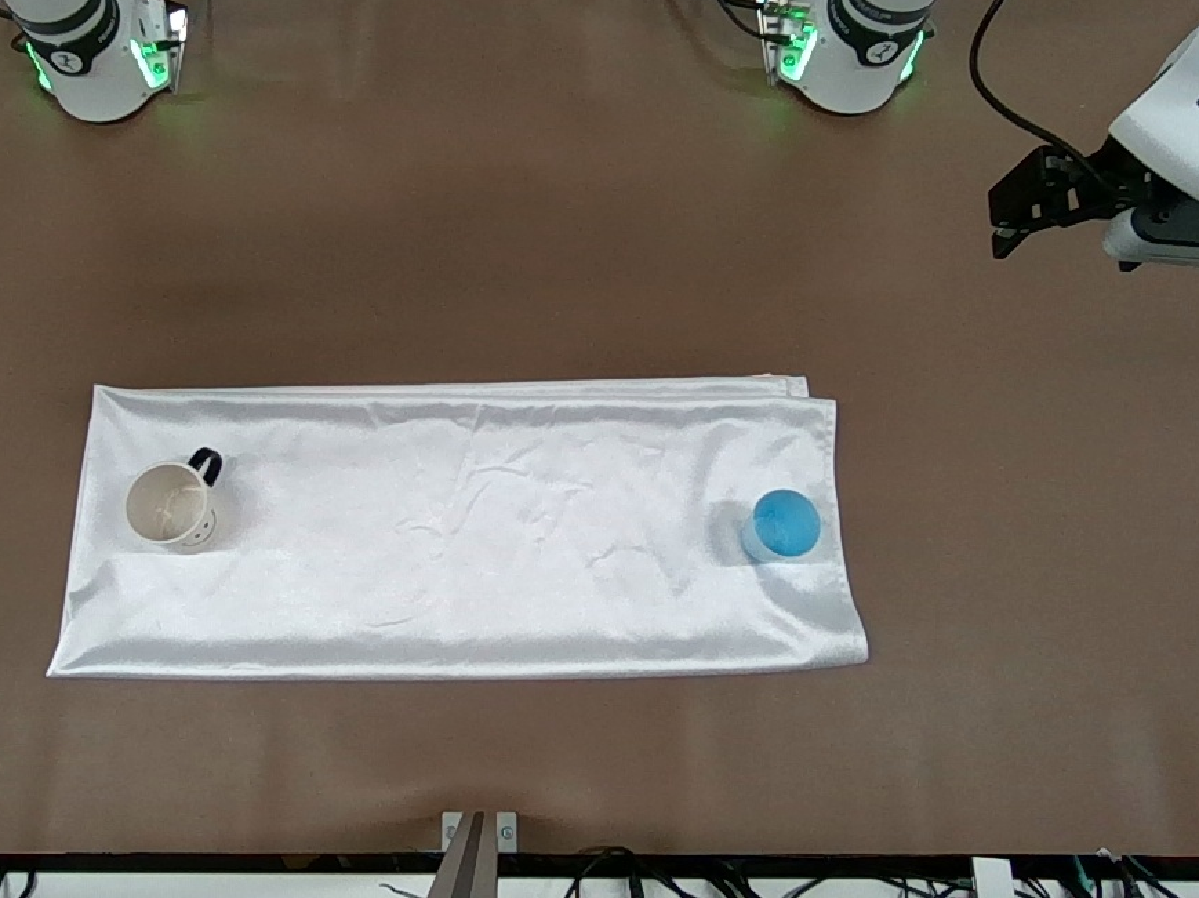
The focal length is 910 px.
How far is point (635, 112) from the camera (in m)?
1.259
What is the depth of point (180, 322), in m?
1.167
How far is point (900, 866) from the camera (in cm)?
95.2
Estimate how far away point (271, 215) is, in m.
1.220
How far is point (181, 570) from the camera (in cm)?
105.5
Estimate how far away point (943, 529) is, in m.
1.056
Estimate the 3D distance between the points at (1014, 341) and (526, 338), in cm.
61.0
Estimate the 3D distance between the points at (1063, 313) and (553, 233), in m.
0.652
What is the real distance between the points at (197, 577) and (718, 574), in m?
0.597
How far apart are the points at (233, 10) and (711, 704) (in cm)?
114.4
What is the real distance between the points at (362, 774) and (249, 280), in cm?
62.2
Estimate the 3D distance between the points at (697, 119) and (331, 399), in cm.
63.7
